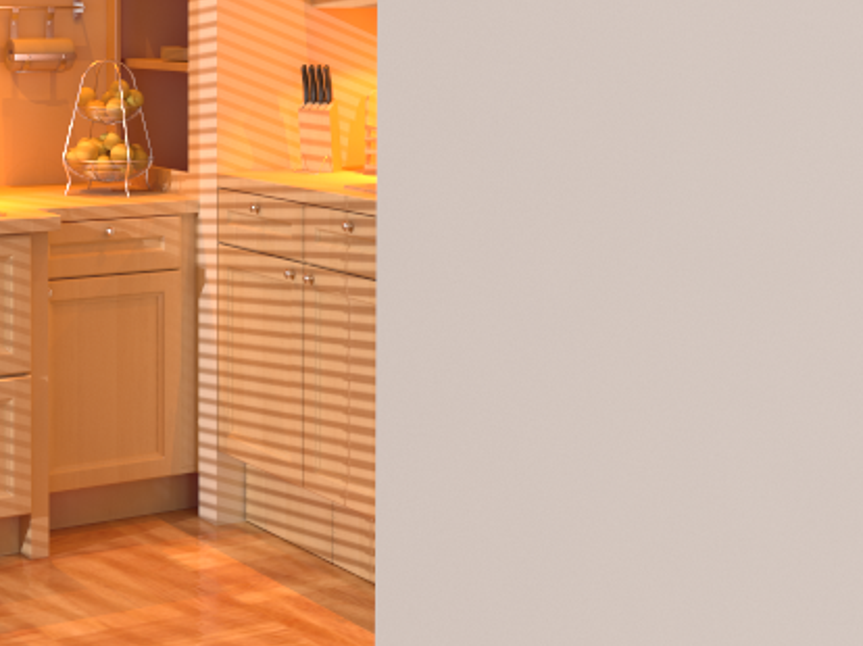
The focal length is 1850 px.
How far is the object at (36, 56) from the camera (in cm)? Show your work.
Opposite edges: (6, 53), (75, 55)
True size ≈ 20.1 cm
Apparent size = √((75 − 6)² + (55 − 53)²) = 69 px
Distance from the camera = focal length × true size / apparent size = 1850 × 20.1 / 69 = 538.9 cm
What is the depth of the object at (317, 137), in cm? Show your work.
Opposite edges: (319, 102), (323, 173)
True size ≈ 19.4 cm
Apparent size = √((323 − 319)² + (173 − 102)²) = 71 px
Distance from the camera = focal length × true size / apparent size = 1850 × 19.4 / 71 = 505.5 cm
